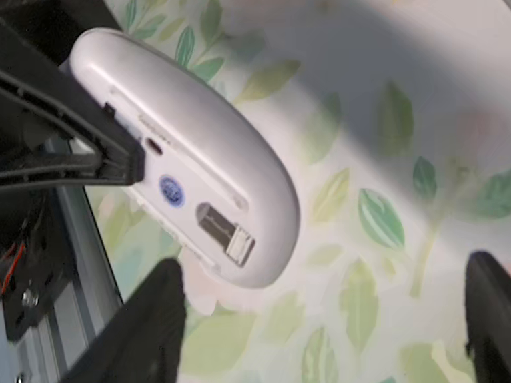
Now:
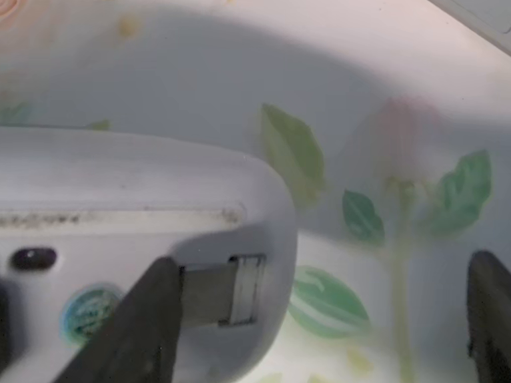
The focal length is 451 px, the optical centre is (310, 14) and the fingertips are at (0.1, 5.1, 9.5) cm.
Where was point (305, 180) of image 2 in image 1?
[397, 139]
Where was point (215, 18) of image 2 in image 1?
[378, 13]
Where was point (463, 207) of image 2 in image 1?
[500, 203]
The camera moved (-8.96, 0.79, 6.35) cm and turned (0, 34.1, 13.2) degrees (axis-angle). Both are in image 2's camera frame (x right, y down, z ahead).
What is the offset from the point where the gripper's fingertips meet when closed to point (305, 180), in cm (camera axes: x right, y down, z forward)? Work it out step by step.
Same point in image 1: (397, 139)
Lens distortion: small
Corrected for the turn = (397, 139) rotated by (0, -34.1, -13.2) degrees = (149, 153)
Parallax in x = 149 - 305 = -156 px
Pixels from centre = 149 - 310 = -161 px
Depth = (focal length * move right - pixels from centre * move ahead) / parallax = (451 * (-8.96) - (-161) * 6.35) / (-156) = (-4040.96 - (-1022.35)) / (-156) = -3018.61 / (-156) = 19.4 cm
Right of the camera ≈ -0.2 cm
Down from the camera ≈ 6.6 cm
Offset = (right, down, depth) - fingertips = (-0.2, 6.6, 19.4) - (0.1, 5.1, 9.5) = (-0.3, 1.5, 9.9) cm
Between the fingers? no
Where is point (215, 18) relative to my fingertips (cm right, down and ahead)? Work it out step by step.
Same point in image 1: (378, 13)
Lens distortion: small
Corrected for the turn = (378, 13) rotated by (0, -34.1, -13.2) degrees = (95, 30)
Parallax in x = 95 - 215 = -120 px
Pixels from centre = 95 - 310 = -215 px
Depth = (focal length * move right - pixels from centre * move ahead) / parallax = (451 * (-8.96) - (-215) * 6.35) / (-120) = (-4040.96 - (-1365.25)) / (-120) = -2675.71 / (-120) = 22.3 cm
Right of the camera = (x - centre x) * depth / focal length = (215 - 310) * 22.3 / 451 = -4.7 cm
Down from the camera = (y - centre y) * depth / focal length = (18 - 14) * 22.3 / 451 = 0.2 cm
Offset = (right, down, depth) - fingertips = (-4.7, 0.2, 22.3) - (0.1, 5.1, 9.5) = (-4.8, -4.9, 12.8) cm
Between the fingers? no
